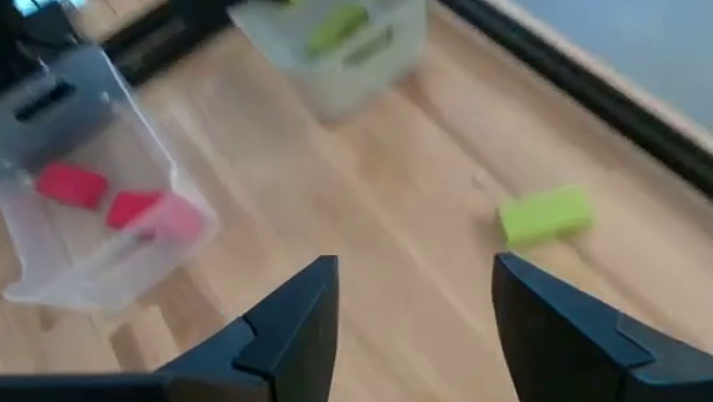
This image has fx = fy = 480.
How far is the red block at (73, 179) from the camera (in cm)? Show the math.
Real span ≈ 3.4 cm
Edge pixels: (65, 202), (78, 166)
Span in the image = √((78 − 65)² + (202 − 166)²) = 38 px
Depth = focal length × real span ÷ span in the image = 480 × 3.4 ÷ 38 = 42.9 cm
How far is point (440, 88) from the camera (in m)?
0.424
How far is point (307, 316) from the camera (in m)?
0.076
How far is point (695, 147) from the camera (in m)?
0.338
